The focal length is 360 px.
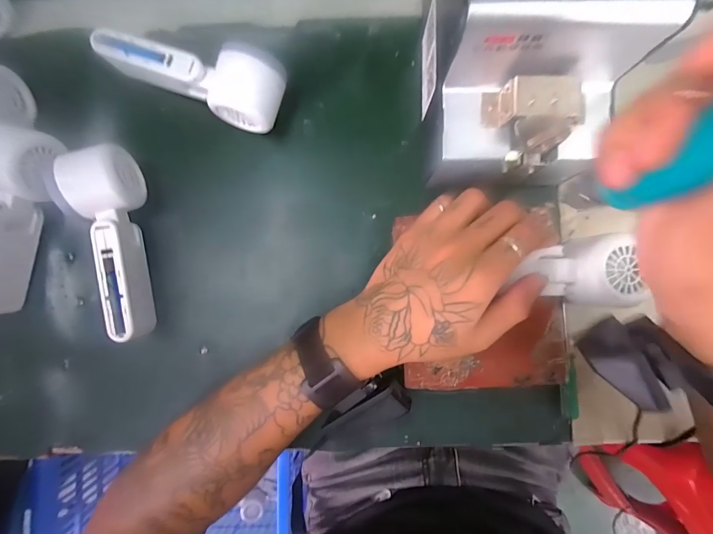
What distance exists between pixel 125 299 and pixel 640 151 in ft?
1.150

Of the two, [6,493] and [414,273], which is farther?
[6,493]

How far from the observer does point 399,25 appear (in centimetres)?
33.7

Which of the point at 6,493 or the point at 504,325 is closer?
the point at 504,325

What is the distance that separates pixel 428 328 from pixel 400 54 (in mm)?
267

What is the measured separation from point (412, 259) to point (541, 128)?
0.126 metres

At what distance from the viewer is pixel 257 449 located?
25.8cm

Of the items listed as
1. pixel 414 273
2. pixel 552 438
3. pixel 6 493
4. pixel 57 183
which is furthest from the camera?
pixel 6 493

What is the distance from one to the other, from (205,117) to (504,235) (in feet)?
0.907

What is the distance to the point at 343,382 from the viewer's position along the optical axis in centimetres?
25.0

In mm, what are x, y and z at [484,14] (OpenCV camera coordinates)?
(70, -139, 195)

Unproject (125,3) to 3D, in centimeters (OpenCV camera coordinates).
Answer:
(-22.9, -26.1, 35.3)

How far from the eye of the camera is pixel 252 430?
0.256 metres

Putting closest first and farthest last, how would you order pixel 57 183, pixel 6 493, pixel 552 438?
pixel 57 183
pixel 552 438
pixel 6 493

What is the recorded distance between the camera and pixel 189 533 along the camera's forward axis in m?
0.255

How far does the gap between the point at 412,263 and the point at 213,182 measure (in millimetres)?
205

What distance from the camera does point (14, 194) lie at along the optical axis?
29.5 centimetres

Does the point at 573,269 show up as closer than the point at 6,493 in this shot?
Yes

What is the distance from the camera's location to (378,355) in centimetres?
25.2

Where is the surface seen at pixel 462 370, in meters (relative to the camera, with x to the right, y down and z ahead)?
(0.087, 0.085, 0.290)

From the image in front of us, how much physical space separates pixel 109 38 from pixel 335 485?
0.525 metres

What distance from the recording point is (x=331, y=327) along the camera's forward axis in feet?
0.868

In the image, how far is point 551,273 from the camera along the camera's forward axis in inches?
10.71
